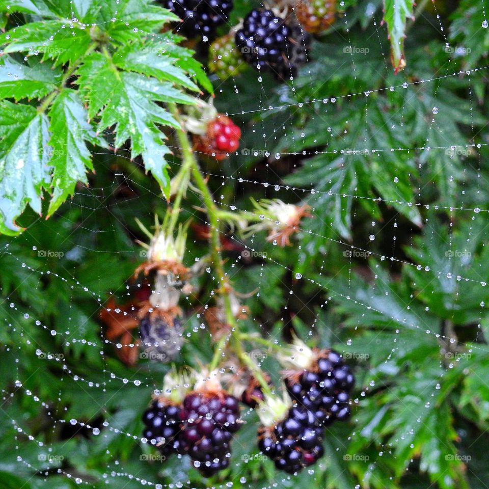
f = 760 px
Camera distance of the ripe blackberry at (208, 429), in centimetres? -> 21.5 centimetres
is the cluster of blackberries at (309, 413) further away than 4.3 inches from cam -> yes
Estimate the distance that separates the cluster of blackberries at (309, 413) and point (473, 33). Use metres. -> 0.136 metres
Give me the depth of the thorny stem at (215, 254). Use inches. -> 8.8 inches
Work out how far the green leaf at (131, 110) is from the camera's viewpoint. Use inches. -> 7.6 inches
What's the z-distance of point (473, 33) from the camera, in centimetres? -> 25.2 centimetres
